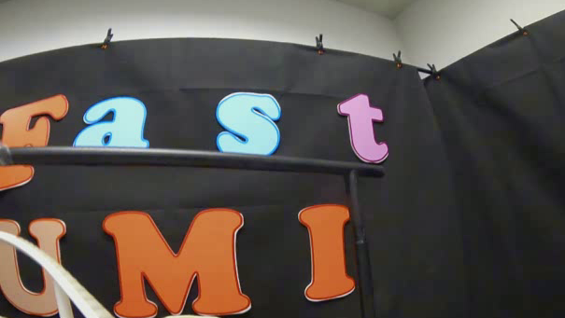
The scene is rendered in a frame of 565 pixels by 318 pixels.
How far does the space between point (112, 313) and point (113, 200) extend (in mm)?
361

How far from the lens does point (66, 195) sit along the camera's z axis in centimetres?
70.4

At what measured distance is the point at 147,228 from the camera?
748 millimetres

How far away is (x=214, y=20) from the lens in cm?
166.0

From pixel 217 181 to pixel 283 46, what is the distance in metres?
0.665

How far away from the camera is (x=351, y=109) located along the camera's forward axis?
1071mm

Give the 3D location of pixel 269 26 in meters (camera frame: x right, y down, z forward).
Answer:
(-0.094, -0.978, 1.763)

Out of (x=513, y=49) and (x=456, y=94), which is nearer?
(x=513, y=49)

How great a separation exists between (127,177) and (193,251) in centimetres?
30.9

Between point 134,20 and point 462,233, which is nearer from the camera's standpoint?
point 462,233

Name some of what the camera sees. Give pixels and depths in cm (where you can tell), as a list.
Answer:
- black rail [168, 159]: 26.8 cm
- hanger [28, 272]

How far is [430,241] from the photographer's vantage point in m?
0.962

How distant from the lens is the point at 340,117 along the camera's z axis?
1.043 metres

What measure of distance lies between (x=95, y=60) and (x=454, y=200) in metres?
1.520

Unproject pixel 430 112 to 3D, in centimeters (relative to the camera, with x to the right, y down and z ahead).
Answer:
(65.5, -25.9, 121.3)

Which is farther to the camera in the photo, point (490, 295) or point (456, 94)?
point (456, 94)

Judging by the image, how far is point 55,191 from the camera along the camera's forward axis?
694 millimetres

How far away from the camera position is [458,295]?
91.4 cm
